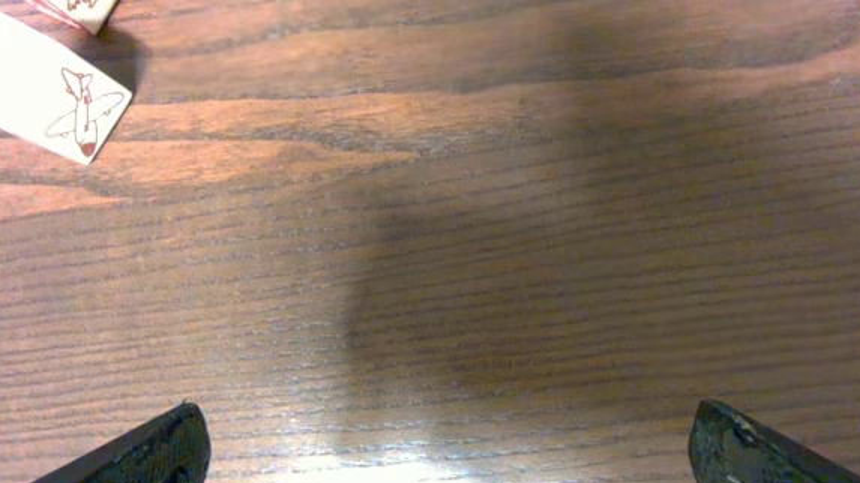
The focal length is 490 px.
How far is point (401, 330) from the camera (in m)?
0.149
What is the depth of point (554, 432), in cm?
14.0
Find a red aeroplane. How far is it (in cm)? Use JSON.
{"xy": [47, 102], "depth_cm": 14.9}
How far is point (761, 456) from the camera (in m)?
0.075
